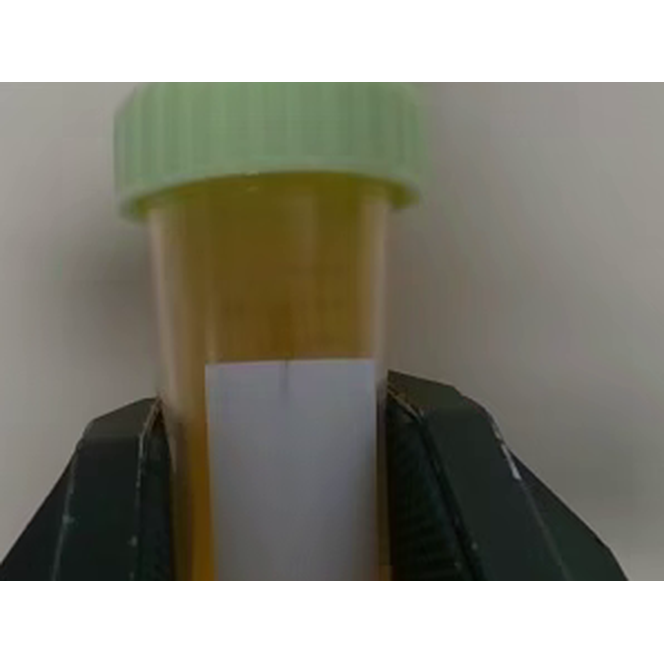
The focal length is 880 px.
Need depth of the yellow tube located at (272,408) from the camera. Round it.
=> 8cm
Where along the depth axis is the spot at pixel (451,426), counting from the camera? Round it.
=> 9cm
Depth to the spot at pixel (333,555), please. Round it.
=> 8cm
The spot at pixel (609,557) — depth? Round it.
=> 7cm
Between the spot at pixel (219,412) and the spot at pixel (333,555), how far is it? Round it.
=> 2cm
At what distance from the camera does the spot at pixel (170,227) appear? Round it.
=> 9cm
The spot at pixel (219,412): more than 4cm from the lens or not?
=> yes
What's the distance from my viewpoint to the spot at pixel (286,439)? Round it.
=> 8cm
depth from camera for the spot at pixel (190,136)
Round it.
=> 8cm
